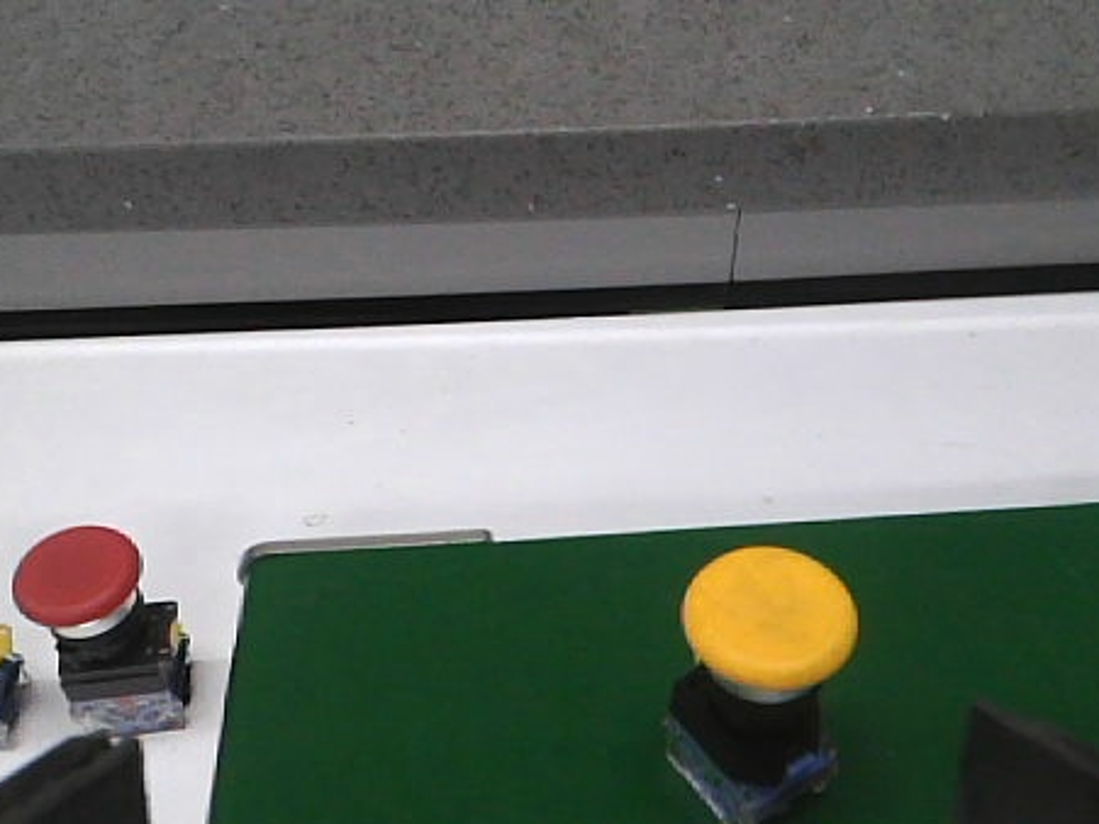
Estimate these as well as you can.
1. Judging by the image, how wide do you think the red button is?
around 0.037 m
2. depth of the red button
around 0.369 m
